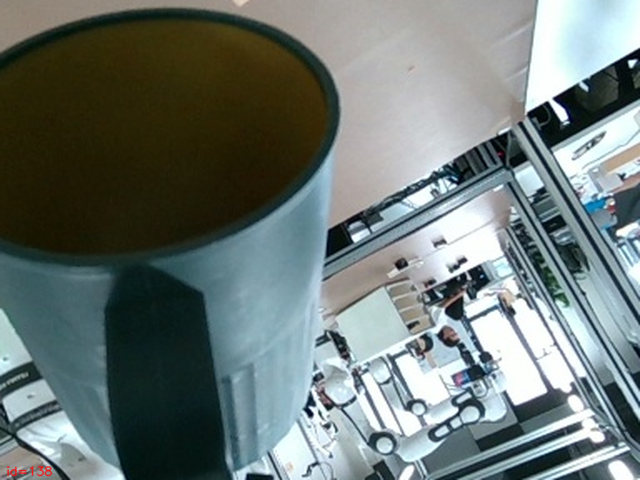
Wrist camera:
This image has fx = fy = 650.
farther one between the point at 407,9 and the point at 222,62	The point at 407,9.
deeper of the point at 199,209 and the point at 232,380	The point at 199,209.
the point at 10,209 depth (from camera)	14.2 centimeters.
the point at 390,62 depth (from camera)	94.7 centimeters.
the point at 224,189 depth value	17.2 centimeters.
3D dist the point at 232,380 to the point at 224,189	6.2 centimeters.
